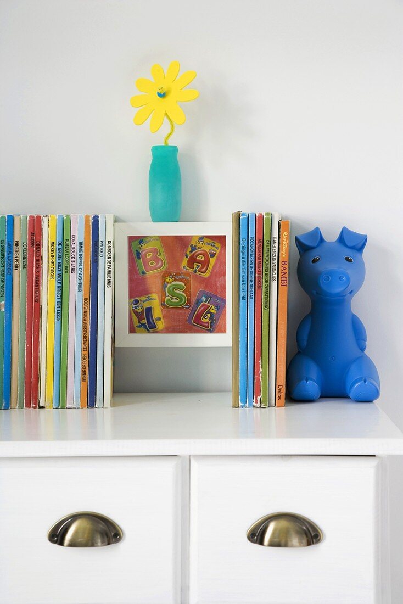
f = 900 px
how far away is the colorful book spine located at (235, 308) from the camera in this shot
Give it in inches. Approximately 45.1 in.
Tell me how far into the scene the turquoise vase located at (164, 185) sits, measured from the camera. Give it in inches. Approximately 46.9 in.
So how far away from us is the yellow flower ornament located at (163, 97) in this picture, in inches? Approximately 47.0 in.
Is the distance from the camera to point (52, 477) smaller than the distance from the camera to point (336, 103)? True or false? True.
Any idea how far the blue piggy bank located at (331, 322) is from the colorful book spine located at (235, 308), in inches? Approximately 5.3 in.
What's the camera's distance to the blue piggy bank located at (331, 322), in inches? Approximately 46.7 in.
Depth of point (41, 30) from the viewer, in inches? Approximately 48.7 in.
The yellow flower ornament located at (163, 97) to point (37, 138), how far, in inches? Approximately 7.4 in.
